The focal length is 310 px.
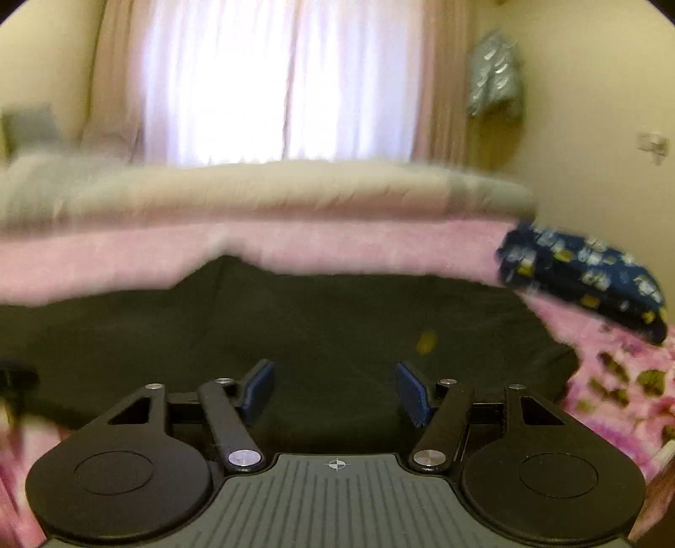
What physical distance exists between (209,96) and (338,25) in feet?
2.98

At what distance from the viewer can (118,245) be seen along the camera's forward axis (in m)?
0.54

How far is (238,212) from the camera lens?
71.4cm

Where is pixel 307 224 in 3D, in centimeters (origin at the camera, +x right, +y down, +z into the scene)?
(-6.6, -14.5, 67.4)

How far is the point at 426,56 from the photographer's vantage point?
1.54 m

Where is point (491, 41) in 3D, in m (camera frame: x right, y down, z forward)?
(0.979, -1.600, 1.358)

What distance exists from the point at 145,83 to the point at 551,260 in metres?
2.25

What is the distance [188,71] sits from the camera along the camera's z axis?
143.6 centimetres

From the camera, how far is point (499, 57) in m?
1.36

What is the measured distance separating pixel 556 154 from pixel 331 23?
1559 mm

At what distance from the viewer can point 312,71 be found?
5.117 ft

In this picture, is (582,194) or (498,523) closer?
(498,523)

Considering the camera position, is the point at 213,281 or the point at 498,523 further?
the point at 213,281

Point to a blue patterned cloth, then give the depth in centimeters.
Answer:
(586,278), 34.9 centimeters

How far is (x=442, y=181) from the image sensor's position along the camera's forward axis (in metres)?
0.78

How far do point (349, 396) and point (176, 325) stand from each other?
0.17 meters

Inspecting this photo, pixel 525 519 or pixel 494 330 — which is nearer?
pixel 525 519

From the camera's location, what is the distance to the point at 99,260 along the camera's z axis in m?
0.47
